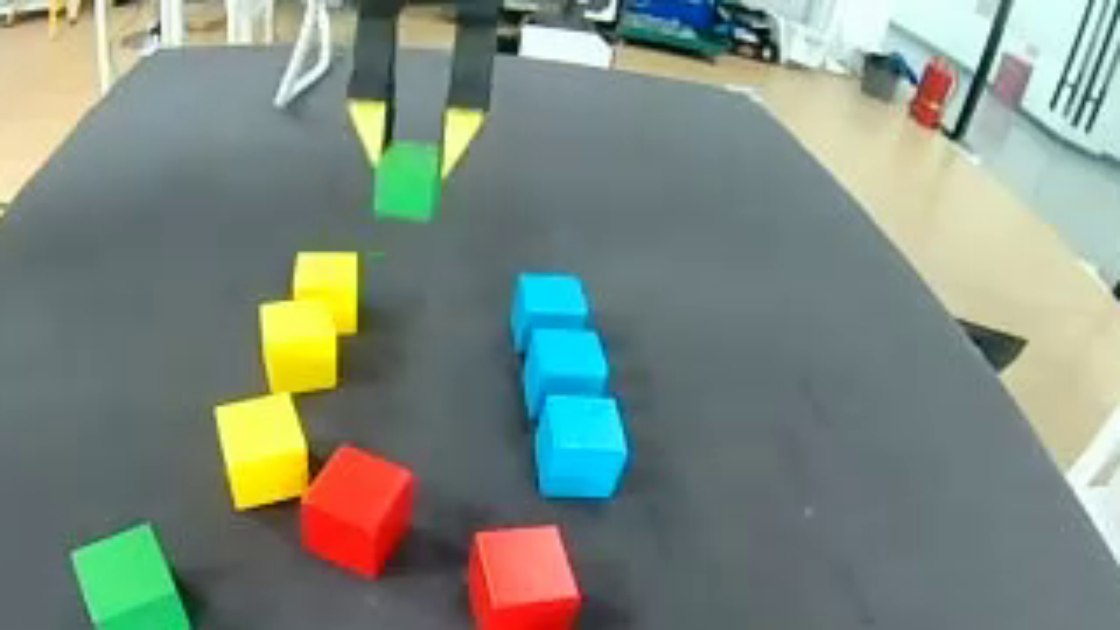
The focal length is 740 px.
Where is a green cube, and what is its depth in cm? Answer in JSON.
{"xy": [127, 589], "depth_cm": 20.7}
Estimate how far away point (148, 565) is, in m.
0.21
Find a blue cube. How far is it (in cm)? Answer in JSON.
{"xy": [579, 428], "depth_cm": 29.2}
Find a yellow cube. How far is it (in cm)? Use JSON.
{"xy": [260, 432], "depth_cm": 26.5}
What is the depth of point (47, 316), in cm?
33.8
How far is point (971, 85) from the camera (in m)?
3.48
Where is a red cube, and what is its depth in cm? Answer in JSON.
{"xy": [526, 596], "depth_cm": 23.2}
